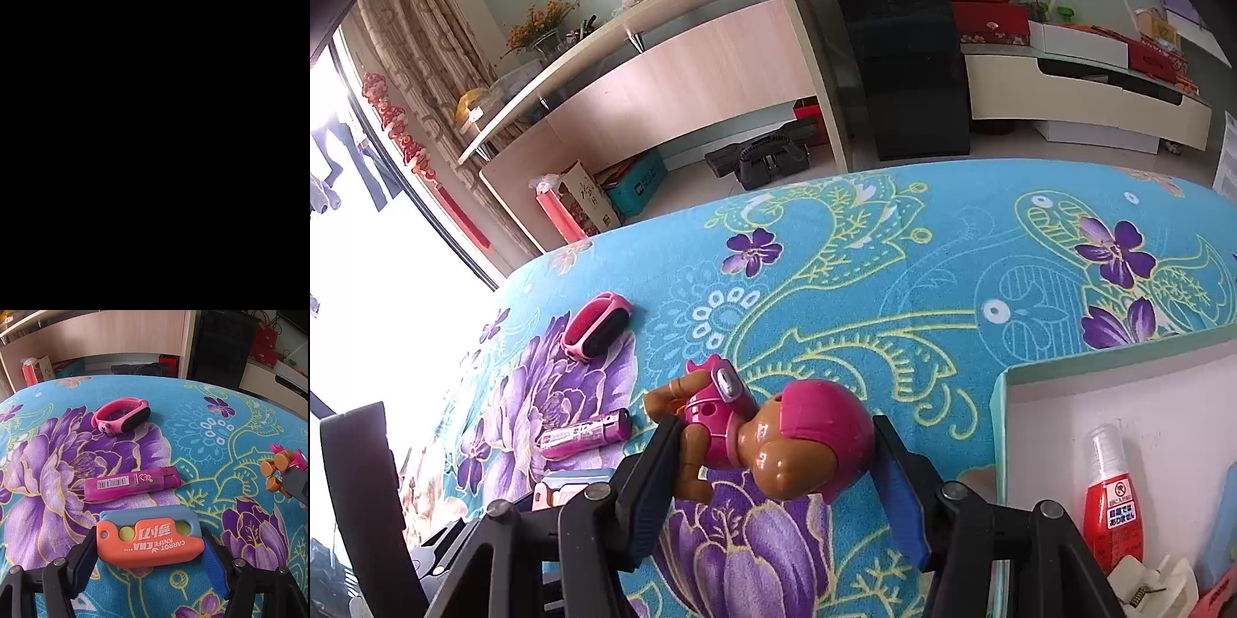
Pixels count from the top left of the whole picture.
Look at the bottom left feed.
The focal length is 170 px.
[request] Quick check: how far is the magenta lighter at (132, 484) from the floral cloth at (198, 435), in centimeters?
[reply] 9.5 cm
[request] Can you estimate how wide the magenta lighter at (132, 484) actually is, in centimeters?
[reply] 1.9 cm
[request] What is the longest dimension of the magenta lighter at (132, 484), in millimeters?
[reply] 81 mm
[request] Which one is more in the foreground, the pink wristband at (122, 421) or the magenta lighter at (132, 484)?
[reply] The magenta lighter
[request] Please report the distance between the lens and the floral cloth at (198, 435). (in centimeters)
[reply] 17.0 cm
